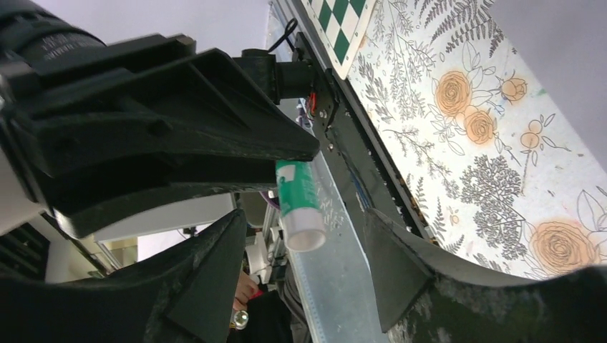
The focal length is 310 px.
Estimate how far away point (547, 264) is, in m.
0.218
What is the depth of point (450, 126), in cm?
28.2
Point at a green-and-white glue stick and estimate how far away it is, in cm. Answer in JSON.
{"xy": [300, 212], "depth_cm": 14.4}
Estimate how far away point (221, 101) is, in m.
0.155
